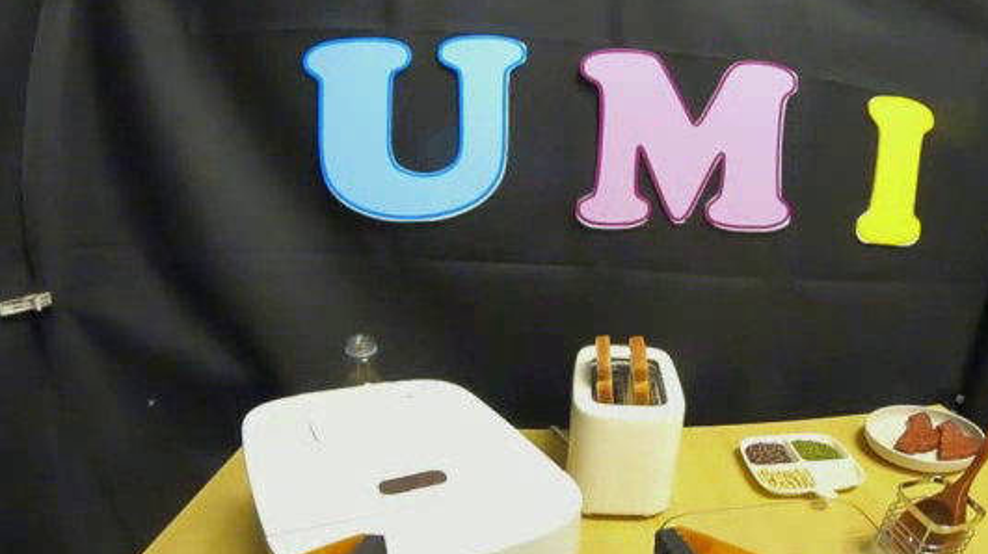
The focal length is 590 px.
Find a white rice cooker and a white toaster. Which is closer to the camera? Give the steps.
White rice cooker: pixel (413, 523), depth: about 35.6 cm
White toaster: pixel (627, 434), depth: about 58.9 cm
Depths: 35.6 < 58.9
Closer: white rice cooker
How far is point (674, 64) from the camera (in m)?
0.815
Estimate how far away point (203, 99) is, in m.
0.785
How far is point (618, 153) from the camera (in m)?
0.837
